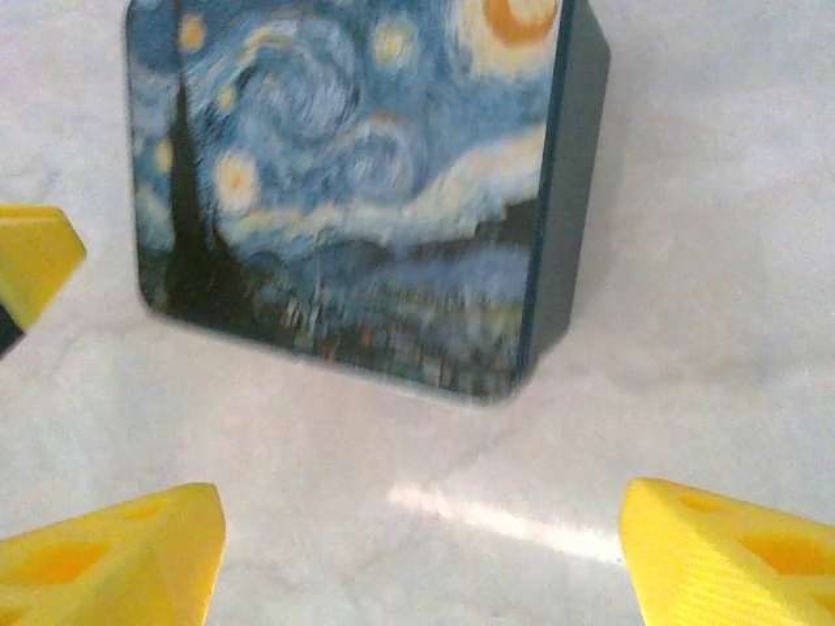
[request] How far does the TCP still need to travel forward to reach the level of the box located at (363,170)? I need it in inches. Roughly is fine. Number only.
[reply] 4
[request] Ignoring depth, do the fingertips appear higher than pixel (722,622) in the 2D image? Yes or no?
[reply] yes
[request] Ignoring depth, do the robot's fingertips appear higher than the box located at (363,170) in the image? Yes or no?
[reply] no
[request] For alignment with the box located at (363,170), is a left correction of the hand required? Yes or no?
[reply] yes
